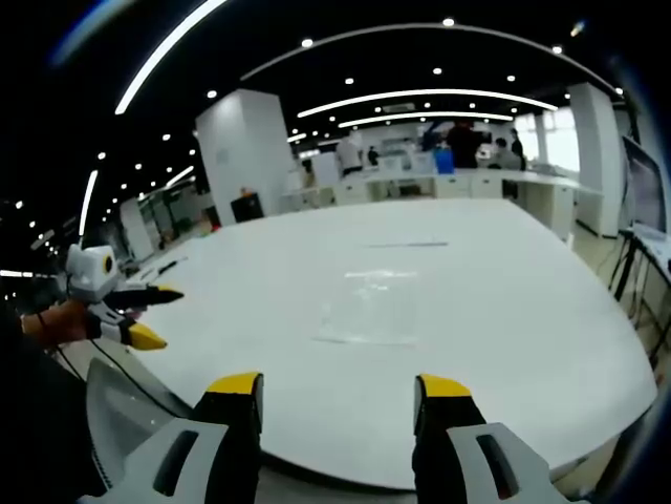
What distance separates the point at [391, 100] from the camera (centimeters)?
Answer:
397.5 cm.
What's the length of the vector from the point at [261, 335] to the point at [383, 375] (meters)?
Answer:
0.237 m.
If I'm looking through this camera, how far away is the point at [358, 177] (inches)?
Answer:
98.3 in.
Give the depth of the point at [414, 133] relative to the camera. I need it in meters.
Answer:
4.535 m.
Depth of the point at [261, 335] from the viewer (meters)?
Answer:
0.390 m.
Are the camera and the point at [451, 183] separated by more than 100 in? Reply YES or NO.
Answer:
NO.
